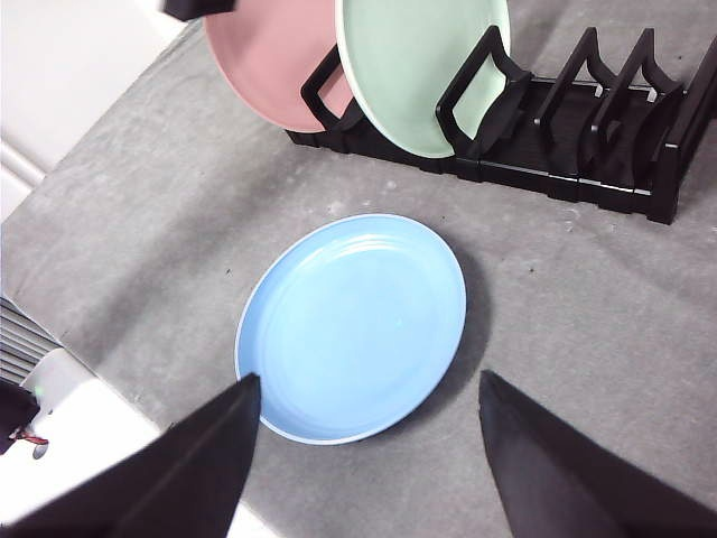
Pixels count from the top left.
**Question:** fingers -> the black plate rack @ column 543, row 128: lateral, vertical, depth? No need to be exact.
**Answer:** Right: 13 centimetres, up: 3 centimetres and forward: 27 centimetres

**Question:** Robot, how far forward along the gripper's pointing direction is the green plate @ column 404, row 49 from your fingertips? No need to be exact.
**Answer:** Approx. 35 centimetres

**Question:** What is the projected distance from the fingertips to the blue plate @ column 350, row 331 along the approach direction? No need to be exact.
**Answer:** Approx. 26 centimetres

**Question:** left or right to line up w/ the blue plate @ column 350, row 331?
**Answer:** Left

**Question:** From the jaws, how far left or right is the green plate @ column 404, row 49? No need to be exact.
**Answer:** Right: 3 centimetres

**Question:** How much should the hand move up or down, in its own frame, to line up with the green plate @ column 404, row 49? No need to be exact.
**Answer:** Up: 9 centimetres

